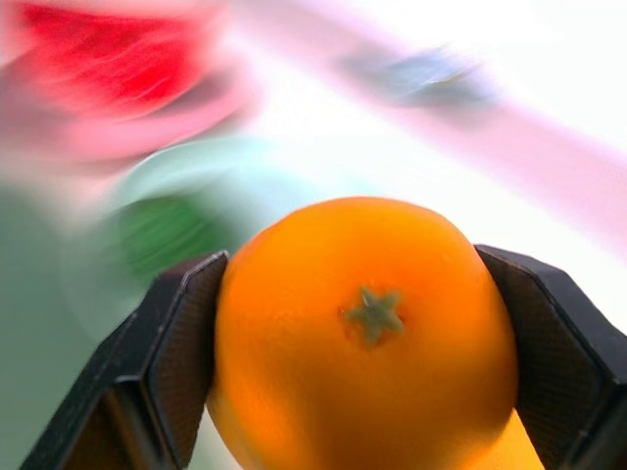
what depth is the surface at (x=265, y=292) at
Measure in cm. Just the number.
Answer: 7.6
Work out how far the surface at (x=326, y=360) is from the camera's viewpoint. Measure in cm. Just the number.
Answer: 6.9
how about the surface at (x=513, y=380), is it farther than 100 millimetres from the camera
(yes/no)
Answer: no
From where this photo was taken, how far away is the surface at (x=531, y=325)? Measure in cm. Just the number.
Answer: 7.3
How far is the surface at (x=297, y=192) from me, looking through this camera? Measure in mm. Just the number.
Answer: 303
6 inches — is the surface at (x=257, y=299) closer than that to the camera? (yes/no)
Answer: yes
